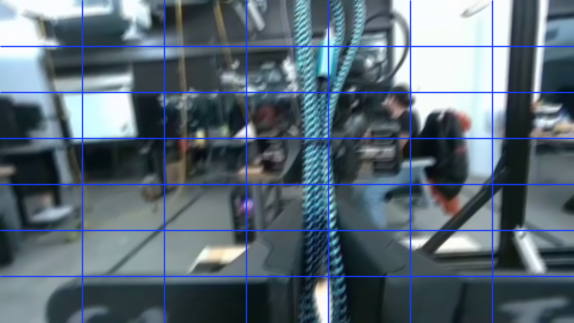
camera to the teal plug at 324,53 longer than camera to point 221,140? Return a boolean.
false
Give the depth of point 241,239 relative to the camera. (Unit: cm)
about 264 centimetres
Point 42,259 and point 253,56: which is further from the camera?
point 253,56
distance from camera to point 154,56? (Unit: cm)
about 433 centimetres
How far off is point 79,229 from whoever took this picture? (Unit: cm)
about 326 centimetres
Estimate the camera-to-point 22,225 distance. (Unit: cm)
about 310 centimetres
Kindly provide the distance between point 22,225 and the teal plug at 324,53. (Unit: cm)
about 421 centimetres
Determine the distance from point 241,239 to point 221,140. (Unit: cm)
about 186 centimetres
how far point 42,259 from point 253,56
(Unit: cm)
about 357 centimetres
